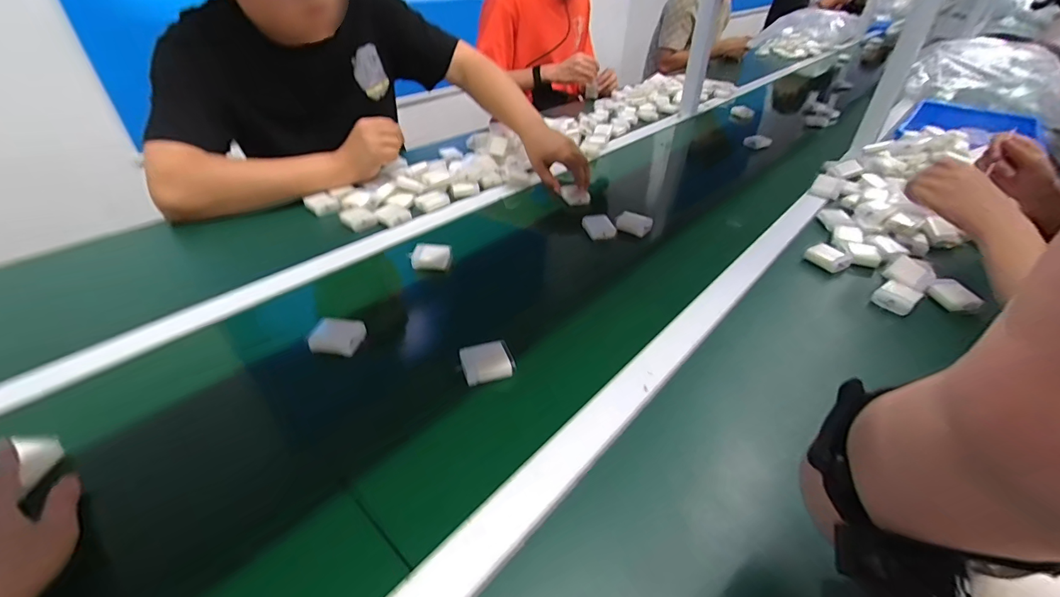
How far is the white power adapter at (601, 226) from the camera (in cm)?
70.8
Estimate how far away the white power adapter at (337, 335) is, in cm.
49.9
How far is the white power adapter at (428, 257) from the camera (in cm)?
63.4
